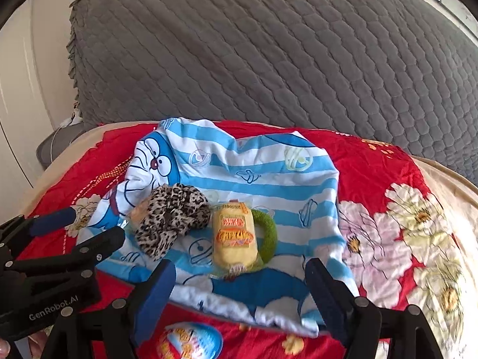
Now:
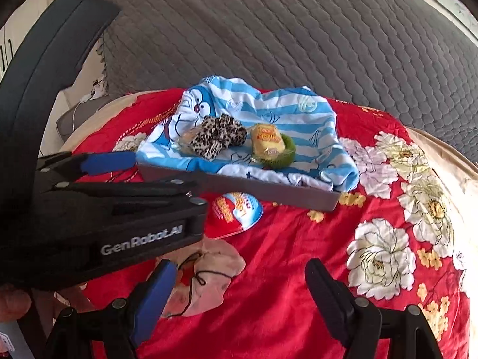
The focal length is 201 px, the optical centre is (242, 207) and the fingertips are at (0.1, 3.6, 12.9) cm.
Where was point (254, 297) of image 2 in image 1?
out of view
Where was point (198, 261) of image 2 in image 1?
out of view
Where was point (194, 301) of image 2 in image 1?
out of view
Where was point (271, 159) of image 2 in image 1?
[236, 274]
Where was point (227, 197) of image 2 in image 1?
[172, 342]
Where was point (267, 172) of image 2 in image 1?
[226, 307]
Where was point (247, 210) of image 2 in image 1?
[198, 358]
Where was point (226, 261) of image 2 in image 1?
out of view
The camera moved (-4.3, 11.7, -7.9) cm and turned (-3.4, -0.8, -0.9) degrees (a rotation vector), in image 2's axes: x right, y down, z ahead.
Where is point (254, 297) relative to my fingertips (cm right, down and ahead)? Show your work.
Same point in image 1: out of view, so can't triangulate
Estimated depth ~ 18.6 cm
Right of the camera ~ 1.2 cm
Down from the camera ~ 8.9 cm
From the fingertips = (right, down, depth) - fingertips = (1.2, 8.9, 18.6) - (0.1, 3.6, 12.9) = (1.1, 5.3, 5.7) cm
Between the fingers? no
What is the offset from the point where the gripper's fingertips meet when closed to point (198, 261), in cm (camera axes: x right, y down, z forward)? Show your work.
Same point in image 1: out of view, so can't triangulate
Estimated depth ~ 17.3 cm
Right of the camera ~ -3.9 cm
Down from the camera ~ 4.8 cm
From the fingertips = (right, down, depth) - fingertips = (-3.9, 4.8, 17.3) - (0.1, 3.6, 12.9) = (-4.0, 1.2, 4.4) cm
Between the fingers? no
